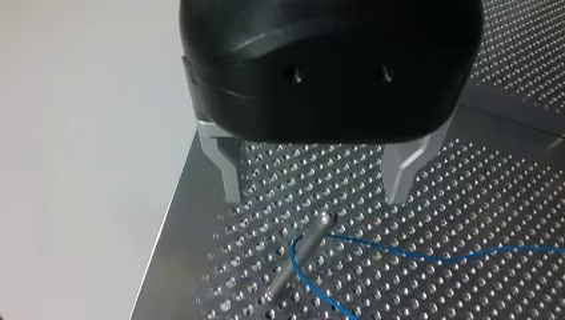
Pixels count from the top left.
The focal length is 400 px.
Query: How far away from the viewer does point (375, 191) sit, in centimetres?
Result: 46.4 centimetres
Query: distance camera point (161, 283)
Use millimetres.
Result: 348 millimetres
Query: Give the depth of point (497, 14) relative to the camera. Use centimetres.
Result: 74.1 centimetres
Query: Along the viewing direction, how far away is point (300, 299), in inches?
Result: 14.7 inches
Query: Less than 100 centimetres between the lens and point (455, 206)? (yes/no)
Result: yes
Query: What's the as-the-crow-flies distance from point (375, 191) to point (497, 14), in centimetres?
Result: 50.4 centimetres
